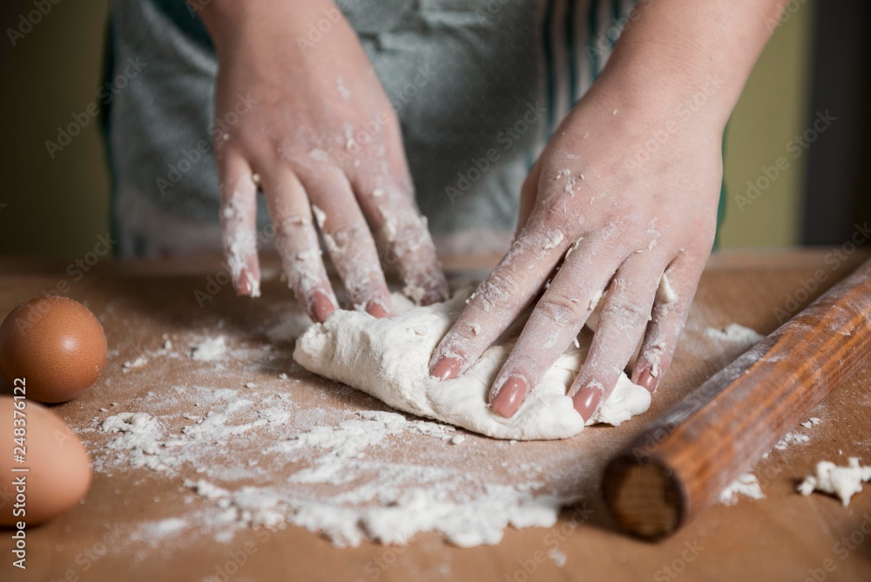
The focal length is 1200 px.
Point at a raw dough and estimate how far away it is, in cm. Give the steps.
Position in the image: (461, 397)
Edge pixels: (301, 337), (644, 410)
Apparent span = √((644 - 301)² + (410 - 337)²) = 351 px
True span ≈ 14.2 cm
Distance from the camera = focal length · true span / apparent span = 1200 · 14.2 / 351 = 48.5 cm
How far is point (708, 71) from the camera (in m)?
0.53
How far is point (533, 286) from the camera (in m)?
0.50
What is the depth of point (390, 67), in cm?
66.1
